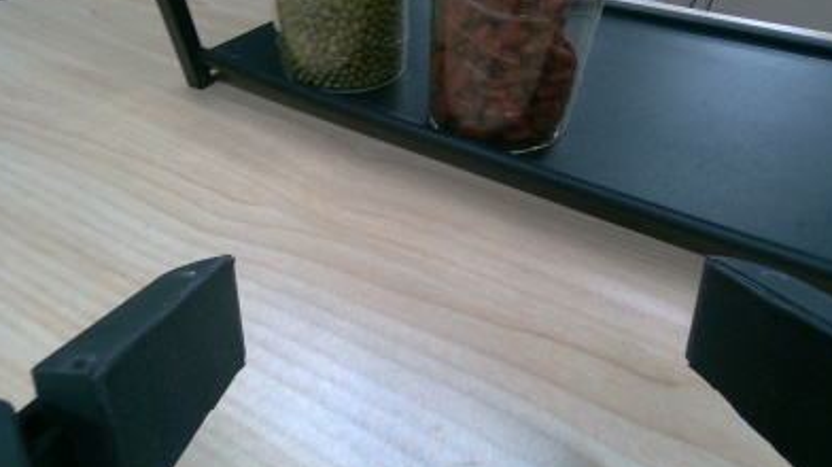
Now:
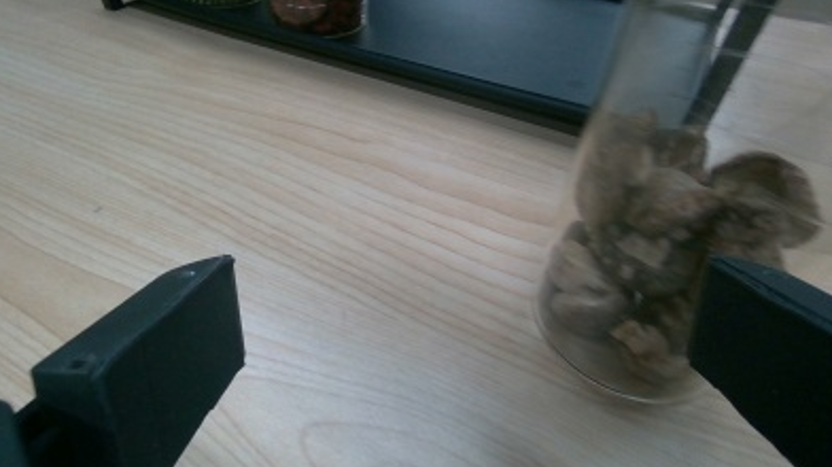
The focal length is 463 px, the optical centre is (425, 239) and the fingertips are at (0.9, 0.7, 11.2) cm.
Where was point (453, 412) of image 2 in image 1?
out of view
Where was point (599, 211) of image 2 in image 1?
out of view
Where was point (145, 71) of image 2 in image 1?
[265, 209]
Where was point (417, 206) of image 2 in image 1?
out of view
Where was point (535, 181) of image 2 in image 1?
out of view
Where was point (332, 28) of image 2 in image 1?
[529, 137]
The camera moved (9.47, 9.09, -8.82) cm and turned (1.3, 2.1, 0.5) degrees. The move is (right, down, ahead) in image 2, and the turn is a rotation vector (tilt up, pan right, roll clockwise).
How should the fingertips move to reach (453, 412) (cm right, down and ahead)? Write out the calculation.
Match in image 1: out of view, so can't triangulate
Estimated depth ≈ 13.0 cm
Right of the camera = (x − centre x) × depth / focal length = (453 − 425) × 13.0 / 463 = 0.8 cm
Down from the camera = (y − centre y) × depth / focal length = (412 − 239) × 13.0 / 463 = 4.9 cm
From the fingertips = (right, down, depth) − fingertips = (0.8, 4.9, 13.0) − (0.9, 0.7, 11.2) = (-0.1, 4.2, 1.8) cm
Would closing now pinch that exact spot? no
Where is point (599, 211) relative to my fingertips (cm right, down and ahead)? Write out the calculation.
Match in image 1: out of view, so can't triangulate
Estimated depth ≈ 12.1 cm
Right of the camera = (x − centre x) × depth / focal length = (599 − 425) × 12.1 / 463 = 4.5 cm
Down from the camera = (y − centre y) × depth / focal length = (211 − 239) × 12.1 / 463 = -0.7 cm
From the fingertips = (right, down, depth) − fingertips = (4.5, -0.7, 12.1) − (0.9, 0.7, 11.2) = (3.6, -1.4, 0.9) cm
Would closing now pinch that exact spot? maybe
